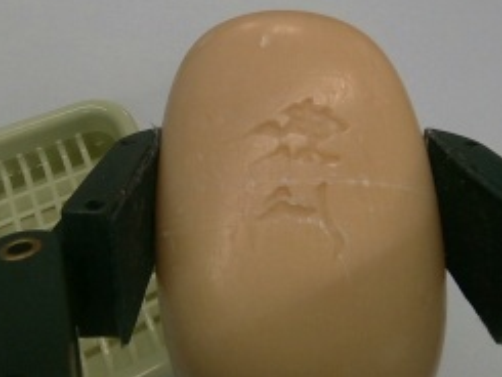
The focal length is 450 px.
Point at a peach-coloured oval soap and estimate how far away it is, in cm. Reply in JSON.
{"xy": [298, 232], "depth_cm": 7.5}
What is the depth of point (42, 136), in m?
0.197
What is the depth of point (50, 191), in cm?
19.6
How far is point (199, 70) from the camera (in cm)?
9.2
